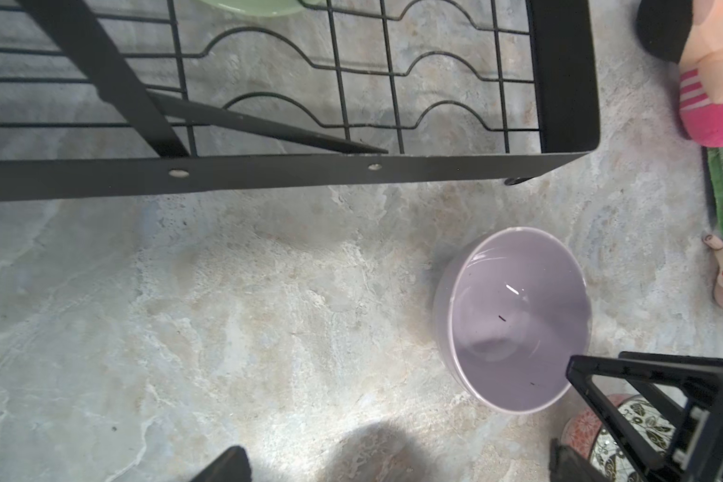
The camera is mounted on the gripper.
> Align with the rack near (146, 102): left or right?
Left.
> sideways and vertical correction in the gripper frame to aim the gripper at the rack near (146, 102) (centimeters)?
8 cm to the left, 9 cm up.
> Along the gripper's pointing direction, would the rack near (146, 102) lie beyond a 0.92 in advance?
Yes.
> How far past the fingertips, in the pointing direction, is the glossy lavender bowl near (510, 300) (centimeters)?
About 16 cm.
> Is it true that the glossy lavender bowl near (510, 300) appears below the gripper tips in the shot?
No.
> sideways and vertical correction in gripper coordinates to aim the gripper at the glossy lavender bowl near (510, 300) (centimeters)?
9 cm to the right, 4 cm down.
